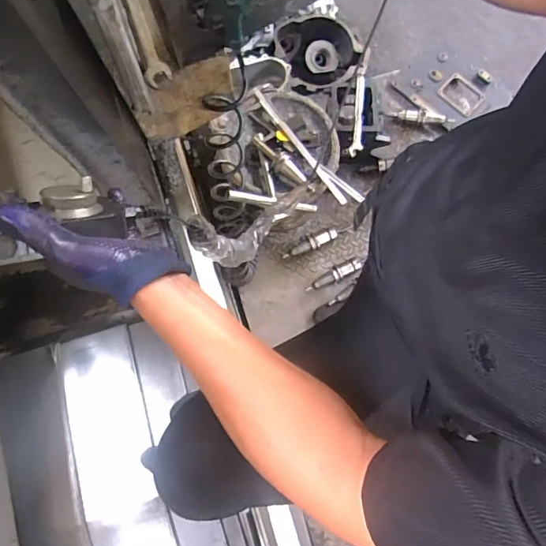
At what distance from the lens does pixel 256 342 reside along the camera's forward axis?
37.8 centimetres

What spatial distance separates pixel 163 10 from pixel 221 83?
0.21 m

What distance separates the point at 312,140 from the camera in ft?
3.72

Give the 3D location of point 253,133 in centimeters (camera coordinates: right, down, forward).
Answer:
(-5.1, -36.7, 115.0)

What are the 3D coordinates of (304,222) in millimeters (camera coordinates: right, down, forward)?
(104, -165, 1421)

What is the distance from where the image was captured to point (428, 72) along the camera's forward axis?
4.798 ft

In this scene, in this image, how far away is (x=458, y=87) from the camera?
4.759 feet

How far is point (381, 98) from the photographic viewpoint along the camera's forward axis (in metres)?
1.44

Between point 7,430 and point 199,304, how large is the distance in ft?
2.92

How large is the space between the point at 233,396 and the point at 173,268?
12.0 centimetres

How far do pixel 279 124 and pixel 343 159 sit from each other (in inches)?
12.87

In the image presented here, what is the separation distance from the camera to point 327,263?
4.595ft

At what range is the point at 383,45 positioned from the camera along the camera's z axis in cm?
176.2

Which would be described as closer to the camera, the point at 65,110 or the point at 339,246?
the point at 65,110

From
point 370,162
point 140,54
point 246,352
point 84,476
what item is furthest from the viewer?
point 370,162

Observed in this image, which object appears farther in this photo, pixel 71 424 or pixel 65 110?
pixel 71 424

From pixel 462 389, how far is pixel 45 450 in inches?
40.54

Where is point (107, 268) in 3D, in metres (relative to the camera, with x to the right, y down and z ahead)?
(-0.134, -0.004, 0.358)

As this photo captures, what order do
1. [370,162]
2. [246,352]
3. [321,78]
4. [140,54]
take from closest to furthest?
[246,352] → [140,54] → [370,162] → [321,78]

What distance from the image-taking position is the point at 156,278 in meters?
0.37

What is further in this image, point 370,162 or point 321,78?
point 321,78

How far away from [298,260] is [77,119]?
92.1cm

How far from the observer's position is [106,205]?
42.8 cm
